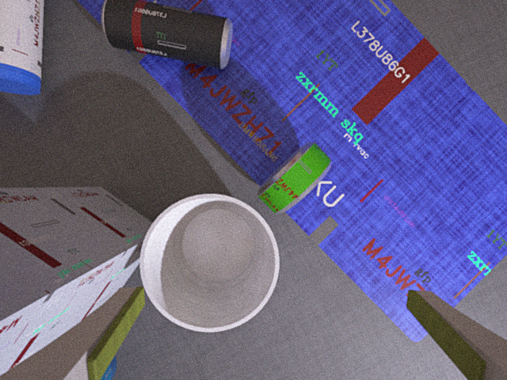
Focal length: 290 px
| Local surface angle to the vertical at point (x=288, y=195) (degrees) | 61 |
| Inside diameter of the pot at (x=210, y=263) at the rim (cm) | 12.3 |
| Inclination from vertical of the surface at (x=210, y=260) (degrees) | 90 |
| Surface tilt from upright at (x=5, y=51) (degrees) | 52 |
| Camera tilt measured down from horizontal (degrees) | 88 |
